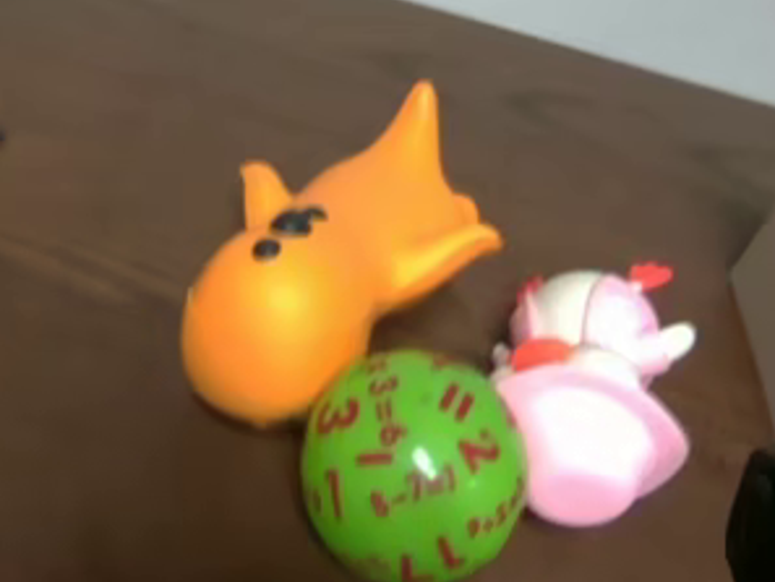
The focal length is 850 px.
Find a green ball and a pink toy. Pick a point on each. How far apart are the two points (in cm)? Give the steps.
Green ball: at (416, 471), depth ≈ 21.8 cm
Pink toy: at (606, 442), depth ≈ 25.5 cm
Difference across the image ≈ 6.2 cm
Depth difference = 25.5 - 21.8 = 3.7 cm
Distance = √(difference across the image² + depth difference²) = √(6.2² + 3.7²) = 7.2 cm
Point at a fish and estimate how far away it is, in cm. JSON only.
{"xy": [350, 244], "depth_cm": 27.2}
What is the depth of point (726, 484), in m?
0.312
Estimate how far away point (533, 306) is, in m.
0.312
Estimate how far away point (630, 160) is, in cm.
48.8
